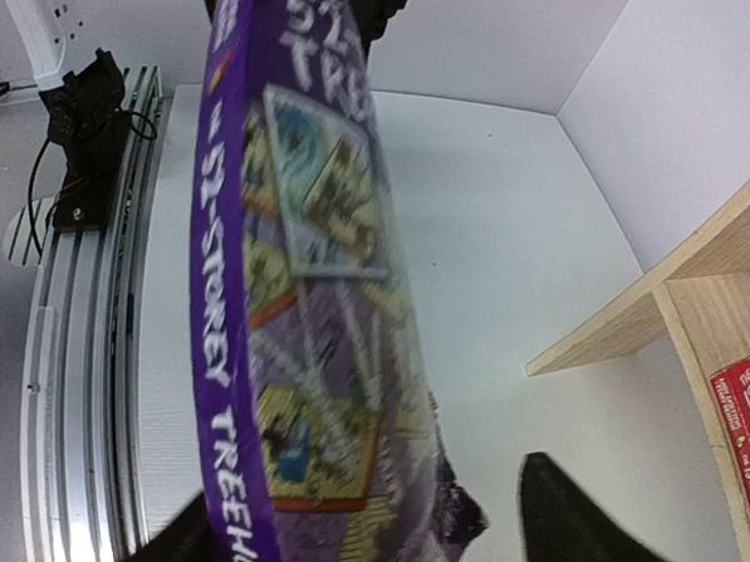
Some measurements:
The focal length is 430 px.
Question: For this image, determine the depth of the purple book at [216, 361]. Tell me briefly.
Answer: Roughly 6.3 centimetres.

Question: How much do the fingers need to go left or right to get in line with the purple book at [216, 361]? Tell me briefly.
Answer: Something like 2.7 centimetres left.

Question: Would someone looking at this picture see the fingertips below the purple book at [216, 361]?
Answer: Yes.

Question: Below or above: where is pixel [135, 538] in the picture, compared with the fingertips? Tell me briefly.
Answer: Pixel [135, 538] appears below the fingertips in the picture.

